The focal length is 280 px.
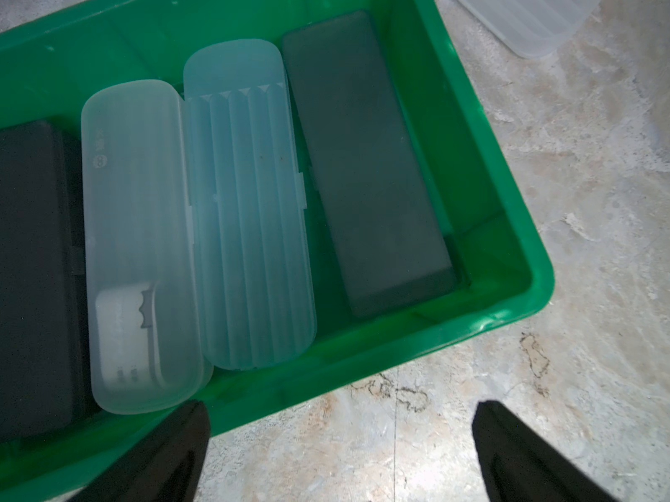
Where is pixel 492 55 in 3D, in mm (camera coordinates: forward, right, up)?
(231, 131, 152)

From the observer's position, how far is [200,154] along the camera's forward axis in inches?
7.93

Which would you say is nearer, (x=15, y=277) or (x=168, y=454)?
(x=168, y=454)

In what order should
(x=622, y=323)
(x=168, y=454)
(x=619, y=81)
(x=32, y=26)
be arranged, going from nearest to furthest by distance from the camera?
(x=168, y=454)
(x=32, y=26)
(x=622, y=323)
(x=619, y=81)

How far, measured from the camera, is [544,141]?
8.57 inches

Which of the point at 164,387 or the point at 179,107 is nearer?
the point at 164,387

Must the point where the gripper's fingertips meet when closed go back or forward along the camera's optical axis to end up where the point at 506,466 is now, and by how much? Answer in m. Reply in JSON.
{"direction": "back", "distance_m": 0.019}

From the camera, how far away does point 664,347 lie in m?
0.187

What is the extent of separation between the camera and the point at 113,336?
18.5 cm

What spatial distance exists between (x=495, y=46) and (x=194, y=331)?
311 mm

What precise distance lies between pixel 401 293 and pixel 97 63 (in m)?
0.248

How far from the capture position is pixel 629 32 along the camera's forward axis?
0.225 meters

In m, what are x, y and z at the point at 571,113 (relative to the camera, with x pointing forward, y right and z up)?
(0.219, 0.189, 0.102)

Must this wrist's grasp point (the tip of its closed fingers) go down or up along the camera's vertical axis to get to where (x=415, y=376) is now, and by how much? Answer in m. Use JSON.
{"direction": "down", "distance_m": 0.031}

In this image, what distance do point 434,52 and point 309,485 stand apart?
26.6 centimetres

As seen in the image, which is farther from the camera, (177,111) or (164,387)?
(177,111)

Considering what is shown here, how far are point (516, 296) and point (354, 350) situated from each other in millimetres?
86

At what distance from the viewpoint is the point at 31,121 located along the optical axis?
21.4 centimetres

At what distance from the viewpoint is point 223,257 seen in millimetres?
190

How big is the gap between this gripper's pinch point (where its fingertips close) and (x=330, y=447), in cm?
12.0

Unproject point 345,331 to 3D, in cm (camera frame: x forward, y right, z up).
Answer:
(18.9, 0.7, -5.1)

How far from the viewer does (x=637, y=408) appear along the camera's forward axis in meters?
0.183

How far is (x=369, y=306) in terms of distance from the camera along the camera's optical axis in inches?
6.88

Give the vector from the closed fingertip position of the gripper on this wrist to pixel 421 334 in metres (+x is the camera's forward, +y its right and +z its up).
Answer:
(0.044, 0.040, 0.012)

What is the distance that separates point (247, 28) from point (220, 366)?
0.723 feet

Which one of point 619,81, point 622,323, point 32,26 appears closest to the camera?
point 32,26

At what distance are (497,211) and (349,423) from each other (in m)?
0.158
